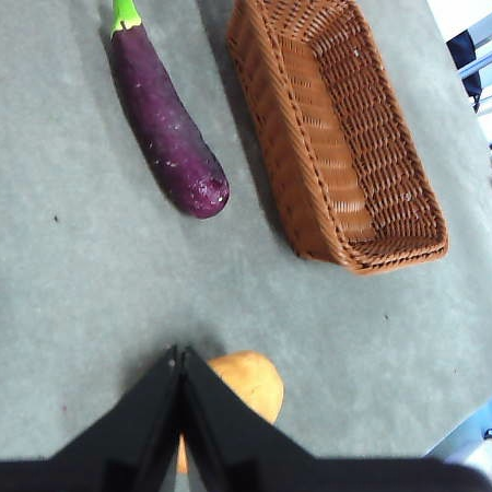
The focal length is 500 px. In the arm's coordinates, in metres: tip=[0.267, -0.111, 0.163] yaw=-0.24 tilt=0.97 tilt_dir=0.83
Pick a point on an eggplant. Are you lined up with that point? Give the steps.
Eggplant: pixel (187, 170)
Going straight down, the gripper lands at: (3, 429)
Gap right in the image ≈ 0.087 m
Gap up in the image ≈ 0.171 m
Image right, in the arm's axes = (cos(yaw), sin(yaw)) = (cos(-0.24), sin(-0.24)) = (0.971, -0.238)
Image up, in the arm's axes = (-sin(yaw), cos(yaw)) = (0.238, 0.971)
Move = gap right · image right + gap up · image up = 0.087 · (0.971, -0.238) + 0.171 · (0.238, 0.971) = (0.125, 0.145) m
Target = tip + move = (0.267, -0.111) + (0.125, 0.145) = (0.392, 0.034) m
Length of the move = √(0.125² + 0.145²) = 0.191 m
Lined up (within 0.02 m)? 0.191 ≥ 0.02, so no
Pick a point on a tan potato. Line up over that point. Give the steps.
Tan potato: pixel (248, 371)
Going straight down, the gripper lands at: (3, 429)
Gap right in the image ≈ 0.118 m
Gap up in the image ≈ 0.035 m
Image right, in the arm's axes = (cos(yaw), sin(yaw)) = (cos(-0.24), sin(-0.24)) = (0.971, -0.238)
Image up, in the arm's axes = (-sin(yaw), cos(yaw)) = (0.238, 0.971)
Move = gap right · image right + gap up · image up = 0.118 · (0.971, -0.238) + 0.035 · (0.238, 0.971) = (0.123, 0.006) m
Target = tip + move = (0.267, -0.111) + (0.123, 0.006) = (0.390, -0.105) m
Length of the move = √(0.123² + 0.006²) = 0.123 m
Lined up to begin with (within 0.02 m)? 0.123 ≥ 0.02, so no
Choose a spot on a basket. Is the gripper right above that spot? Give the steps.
Basket: pixel (354, 199)
Going straight down, the gripper lands at: (3, 429)
Gap right in the image ≈ 0.318 m
Gap up in the image ≈ 0.248 m
Image right, in the arm's axes = (cos(yaw), sin(yaw)) = (cos(-0.24), sin(-0.24)) = (0.971, -0.238)
Image up, in the arm's axes = (-sin(yaw), cos(yaw)) = (0.238, 0.971)
Move = gap right · image right + gap up · image up = 0.318 · (0.971, -0.238) + 0.248 · (0.238, 0.971) = (0.368, 0.165) m
Target = tip + move = (0.267, -0.111) + (0.368, 0.165) = (0.635, 0.054) m
Length of the move = √(0.368² + 0.165²) = 0.403 m
Lined up (within 0.02 m)? 0.403 ≥ 0.02, so no
